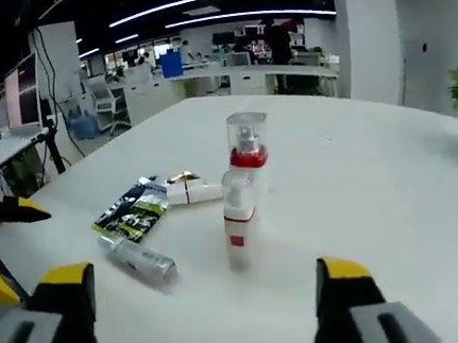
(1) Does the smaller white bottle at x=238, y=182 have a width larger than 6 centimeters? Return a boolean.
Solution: False
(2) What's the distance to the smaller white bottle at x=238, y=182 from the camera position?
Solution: 20.4 centimeters
